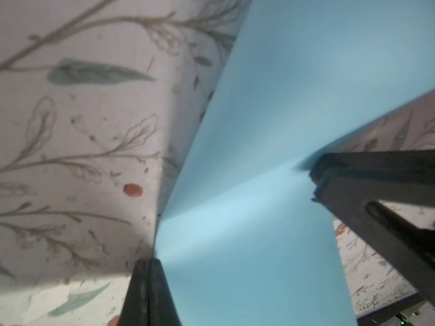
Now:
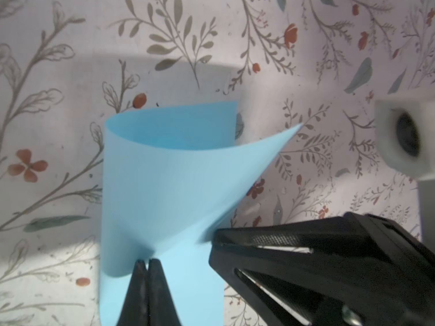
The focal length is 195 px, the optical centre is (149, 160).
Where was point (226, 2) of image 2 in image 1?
out of view
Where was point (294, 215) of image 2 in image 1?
[414, 149]
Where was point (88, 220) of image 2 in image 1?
[151, 85]
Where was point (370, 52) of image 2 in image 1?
out of view
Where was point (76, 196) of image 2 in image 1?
[137, 29]
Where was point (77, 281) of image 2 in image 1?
[126, 188]
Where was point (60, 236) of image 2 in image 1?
[106, 105]
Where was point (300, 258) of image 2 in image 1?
moved
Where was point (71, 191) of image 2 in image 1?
[129, 15]
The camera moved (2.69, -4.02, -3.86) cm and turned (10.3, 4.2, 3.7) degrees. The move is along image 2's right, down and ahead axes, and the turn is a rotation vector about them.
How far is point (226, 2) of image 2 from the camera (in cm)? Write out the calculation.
In image 1: out of view, so can't triangulate
Depth by eye ≈ 9.8 cm
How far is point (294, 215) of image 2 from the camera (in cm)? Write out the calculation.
In image 1: (414, 149)
Lens distortion: small
With the camera's turn undone = (414, 149) rotated by (-10.3, -4.2, -3.7) degrees = (377, 168)
Disparity in x = 377 - 294 = 83 px
Pixels from centre = 377 - 149 = 228 px
Depth = (focal length * move right - pixels from centre * move ahead) / disparity = (195 * 2.69 - 228 * (-3.86)) / 83 = (524.55 - (-880.08)) / 83 = 1404.63 / 83 = 16.9 cm
